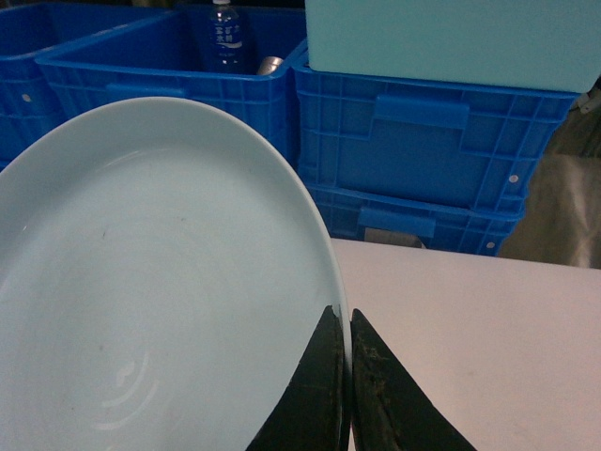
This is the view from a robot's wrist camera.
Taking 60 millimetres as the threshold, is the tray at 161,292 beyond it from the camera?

yes

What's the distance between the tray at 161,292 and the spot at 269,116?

357 millimetres

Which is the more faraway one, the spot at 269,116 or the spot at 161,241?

the spot at 269,116

